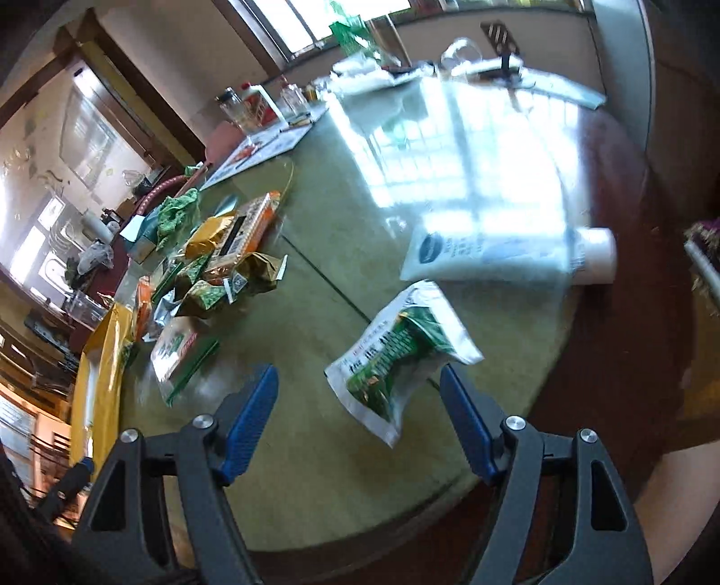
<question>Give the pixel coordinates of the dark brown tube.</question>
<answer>not found</answer>
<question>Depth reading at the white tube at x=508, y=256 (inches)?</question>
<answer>6.2 inches</answer>
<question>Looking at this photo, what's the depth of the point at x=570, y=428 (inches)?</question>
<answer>4.2 inches</answer>
